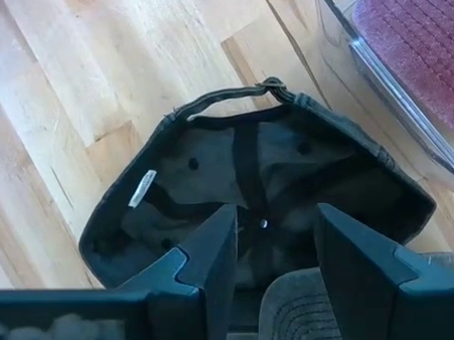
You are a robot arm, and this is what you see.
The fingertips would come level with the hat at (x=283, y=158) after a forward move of 12.3 centimetres.
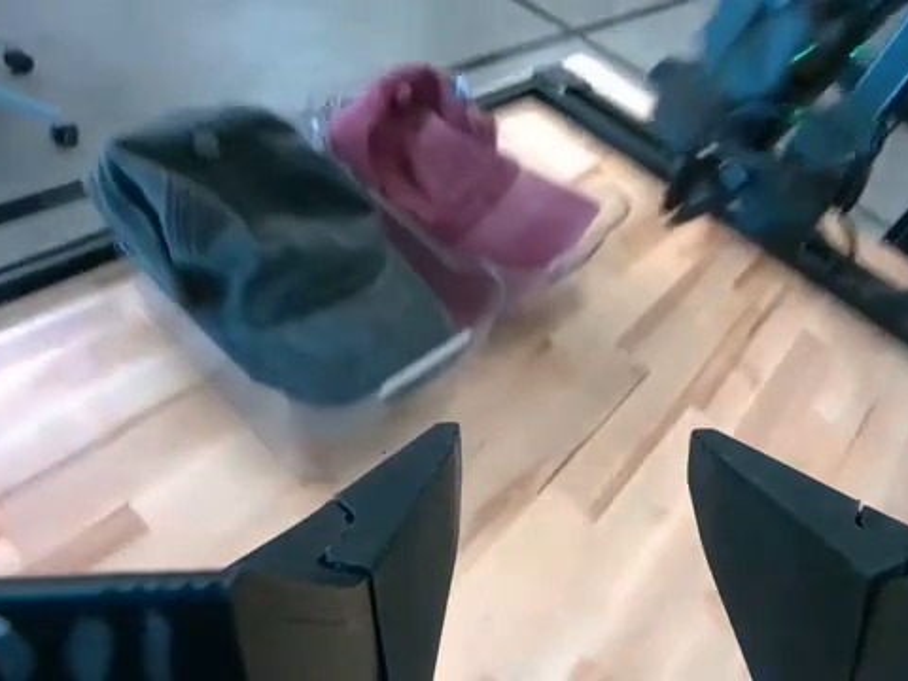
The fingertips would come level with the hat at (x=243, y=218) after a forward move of 26.7 centimetres.
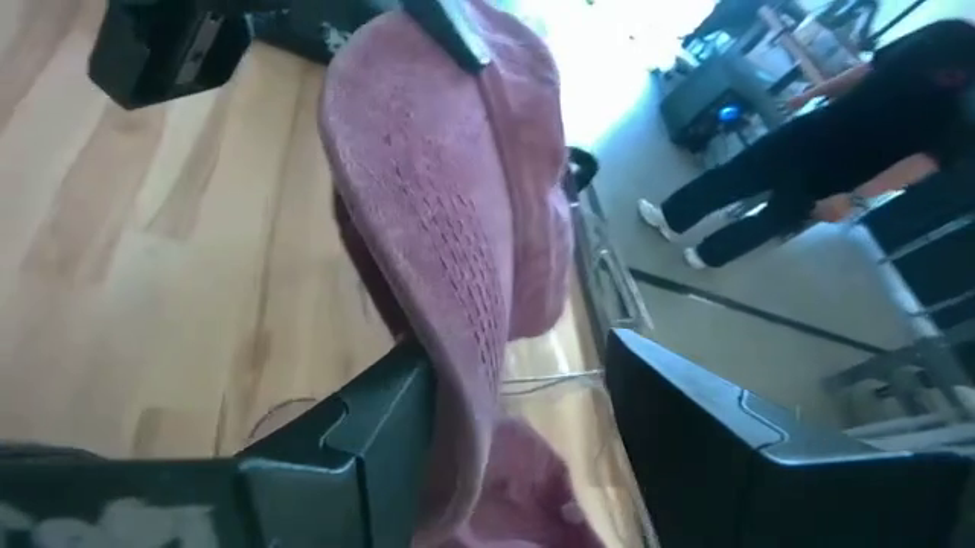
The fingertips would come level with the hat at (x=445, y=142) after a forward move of 3.0 centimetres.
